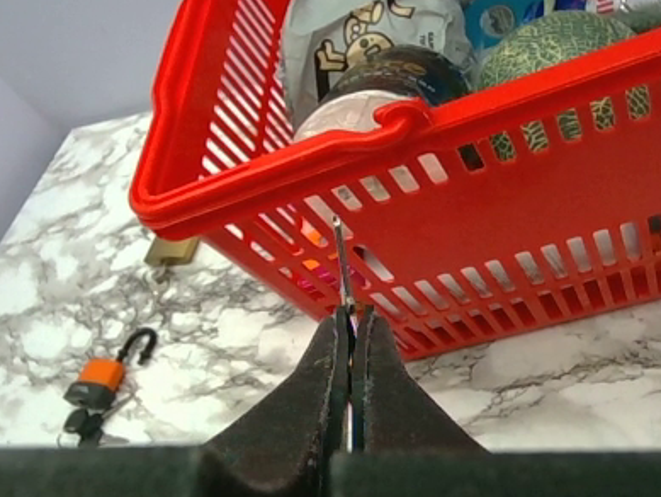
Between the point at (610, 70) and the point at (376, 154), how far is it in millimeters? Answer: 102 millimetres
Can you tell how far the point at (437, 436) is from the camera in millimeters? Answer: 82 millimetres
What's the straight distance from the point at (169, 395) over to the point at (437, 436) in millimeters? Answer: 547 millimetres
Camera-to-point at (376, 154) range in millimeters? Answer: 291 millimetres
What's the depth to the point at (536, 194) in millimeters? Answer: 331 millimetres
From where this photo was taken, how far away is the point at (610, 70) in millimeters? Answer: 254 millimetres
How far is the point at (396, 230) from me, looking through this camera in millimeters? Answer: 354 millimetres
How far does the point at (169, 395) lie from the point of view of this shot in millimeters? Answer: 597 millimetres
